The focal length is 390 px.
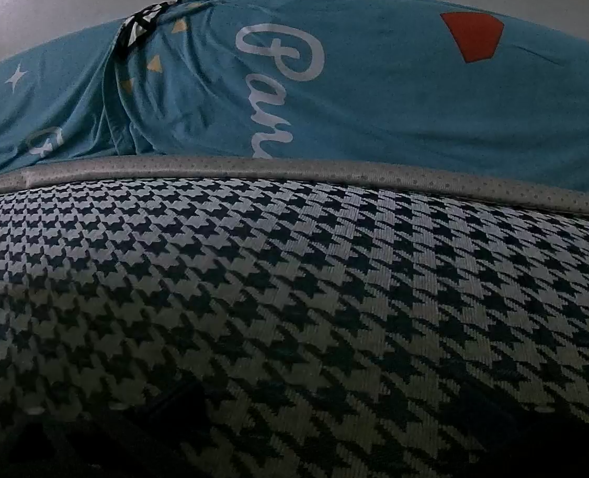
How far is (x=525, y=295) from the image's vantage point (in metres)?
0.18

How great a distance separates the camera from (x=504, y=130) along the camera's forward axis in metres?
0.29

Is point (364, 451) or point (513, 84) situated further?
point (513, 84)

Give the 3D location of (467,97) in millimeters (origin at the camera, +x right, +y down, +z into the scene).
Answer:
(143, -126, 297)

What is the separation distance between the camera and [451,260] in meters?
0.21

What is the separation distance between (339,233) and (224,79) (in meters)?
0.20

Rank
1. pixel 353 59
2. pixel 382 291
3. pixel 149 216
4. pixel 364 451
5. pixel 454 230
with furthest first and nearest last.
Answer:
1. pixel 353 59
2. pixel 149 216
3. pixel 454 230
4. pixel 382 291
5. pixel 364 451

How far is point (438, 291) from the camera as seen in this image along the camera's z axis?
0.19m

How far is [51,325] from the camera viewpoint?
0.584 ft

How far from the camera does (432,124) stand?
0.31m

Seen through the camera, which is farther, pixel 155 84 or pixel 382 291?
pixel 155 84

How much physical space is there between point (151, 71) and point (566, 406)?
0.41 metres

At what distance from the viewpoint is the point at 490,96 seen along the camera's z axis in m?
0.29

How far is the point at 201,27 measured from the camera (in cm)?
32.9

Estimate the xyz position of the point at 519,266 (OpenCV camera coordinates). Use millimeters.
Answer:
(131, 13, 204)

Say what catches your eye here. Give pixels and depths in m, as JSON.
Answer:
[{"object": "teal printed bedsheet", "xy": [379, 86], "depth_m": 0.310}]

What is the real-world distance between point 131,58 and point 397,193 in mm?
290

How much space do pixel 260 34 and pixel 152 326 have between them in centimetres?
26.9
